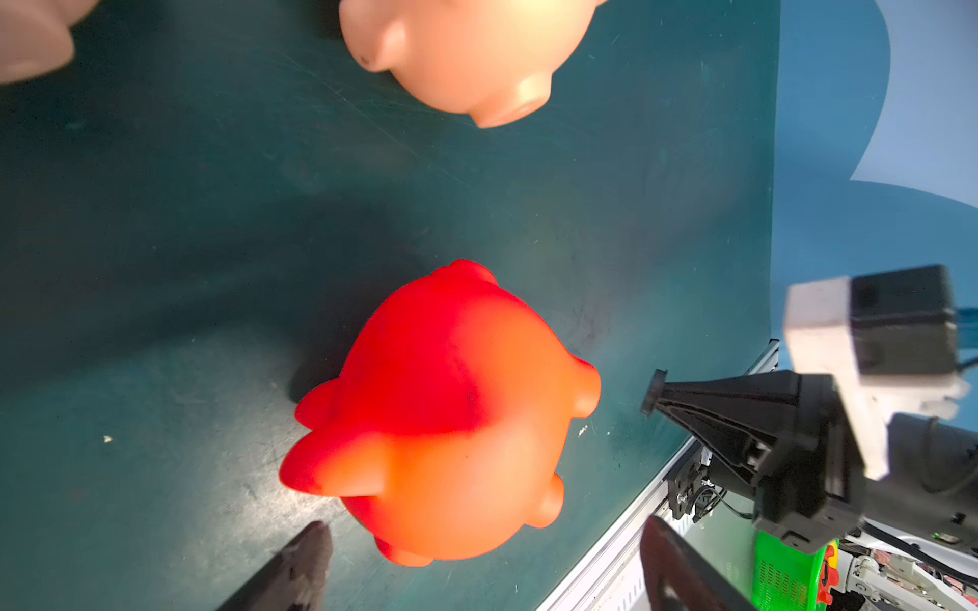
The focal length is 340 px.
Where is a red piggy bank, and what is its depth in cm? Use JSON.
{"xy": [439, 421], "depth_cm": 10.8}
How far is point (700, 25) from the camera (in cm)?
34.5
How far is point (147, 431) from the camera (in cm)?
13.8
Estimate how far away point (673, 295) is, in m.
0.38
